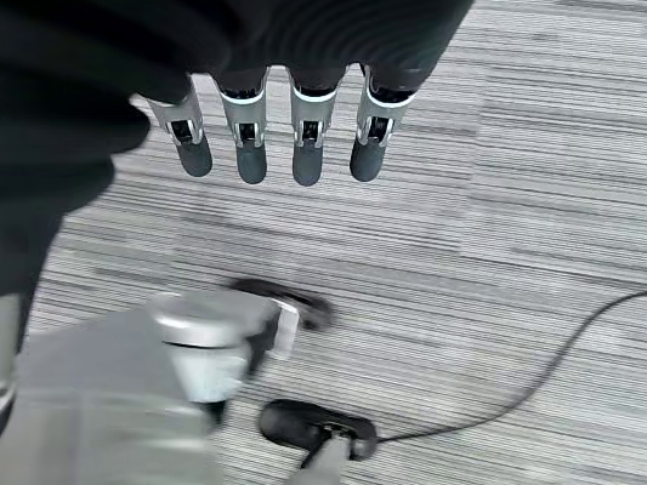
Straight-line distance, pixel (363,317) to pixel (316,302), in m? Approx. 0.076 meters
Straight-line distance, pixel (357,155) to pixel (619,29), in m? Approx. 0.677 meters
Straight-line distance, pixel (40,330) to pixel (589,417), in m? Approx. 0.869 meters
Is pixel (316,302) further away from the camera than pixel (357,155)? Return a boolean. True
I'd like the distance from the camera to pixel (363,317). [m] Approx. 0.600 meters
